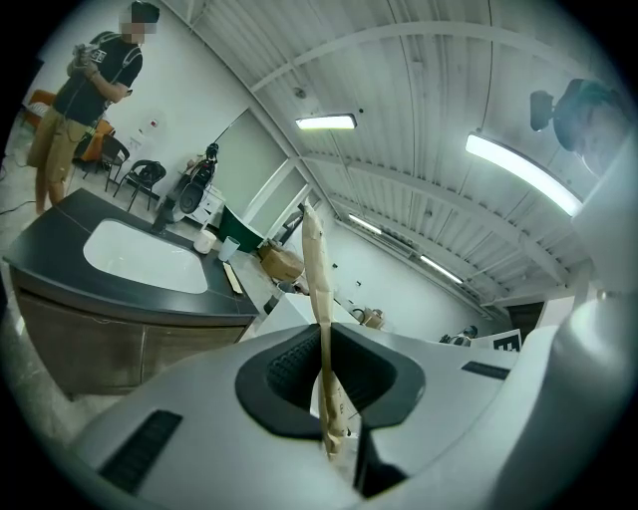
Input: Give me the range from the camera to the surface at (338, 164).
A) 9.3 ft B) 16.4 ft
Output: A) 9.3 ft
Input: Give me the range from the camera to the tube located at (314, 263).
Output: 0.4 ft.
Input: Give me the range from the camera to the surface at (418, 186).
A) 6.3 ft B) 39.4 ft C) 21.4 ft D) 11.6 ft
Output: A) 6.3 ft
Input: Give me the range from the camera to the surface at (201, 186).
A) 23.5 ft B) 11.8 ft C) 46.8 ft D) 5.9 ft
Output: D) 5.9 ft
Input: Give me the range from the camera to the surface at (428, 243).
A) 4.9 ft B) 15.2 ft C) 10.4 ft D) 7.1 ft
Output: C) 10.4 ft
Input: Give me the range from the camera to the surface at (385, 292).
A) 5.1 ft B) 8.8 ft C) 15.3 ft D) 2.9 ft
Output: C) 15.3 ft
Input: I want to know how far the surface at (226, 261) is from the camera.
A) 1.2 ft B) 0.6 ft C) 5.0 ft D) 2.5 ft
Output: D) 2.5 ft
